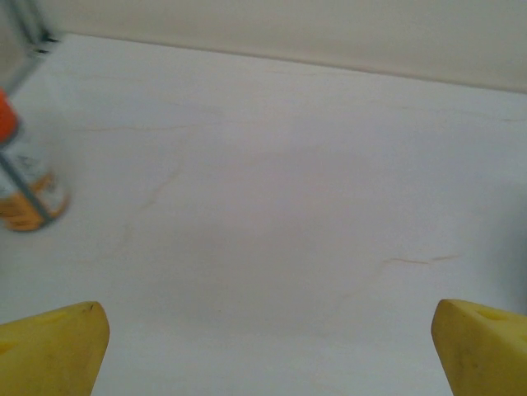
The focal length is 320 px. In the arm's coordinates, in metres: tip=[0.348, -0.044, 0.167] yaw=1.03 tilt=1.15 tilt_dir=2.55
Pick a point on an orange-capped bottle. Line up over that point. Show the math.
Orange-capped bottle: pixel (34, 197)
Going straight down, the gripper lands at: (245, 393)
Offset right in the image ≈ -0.167 m
Offset up in the image ≈ 0.120 m
Image right, in the arm's axes = (cos(yaw), sin(yaw)) = (cos(1.03), sin(1.03)) = (0.515, 0.857)
Image up, in the arm's axes = (-sin(yaw), cos(yaw)) = (-0.857, 0.515)
Move = offset right * image right + offset up * image up = -0.167 * (0.515, 0.857) + 0.120 * (-0.857, 0.515) = (-0.189, -0.081) m
Target = tip + move = (0.348, -0.044) + (-0.189, -0.081) = (0.159, -0.125) m
Distance to move = sqrt((-0.189)^2 + (-0.081)^2) = 0.206 m
Already lined up (within 0.02 m)? 0.206 >= 0.02, so no
